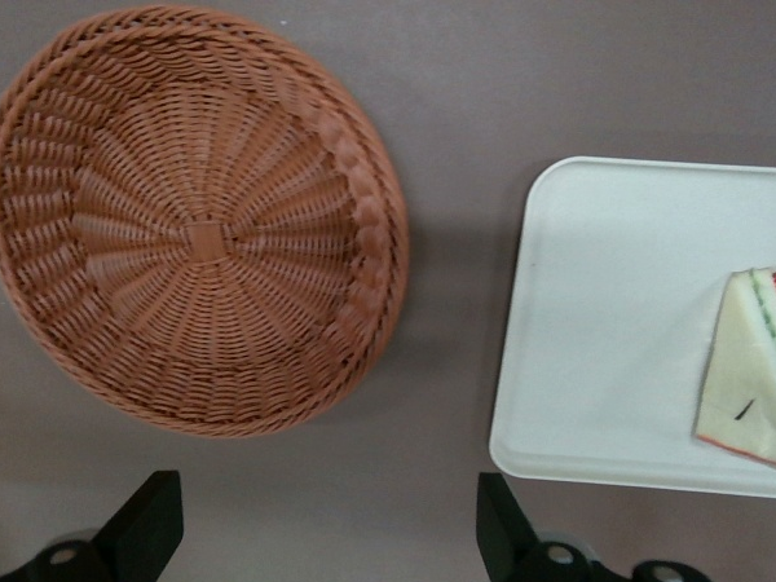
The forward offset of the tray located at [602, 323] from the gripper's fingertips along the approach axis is 23.0 cm.
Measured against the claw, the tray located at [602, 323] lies right.
